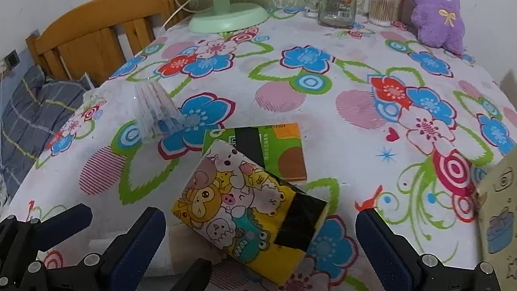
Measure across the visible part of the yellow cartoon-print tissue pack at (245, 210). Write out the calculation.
True size ≈ 4.9 cm
Edges: (219, 249), (271, 173)
Size in the image = √((271 - 219)² + (249 - 173)²) = 92 px
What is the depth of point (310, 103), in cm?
22.9
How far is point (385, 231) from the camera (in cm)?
8.4
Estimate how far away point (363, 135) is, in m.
0.194
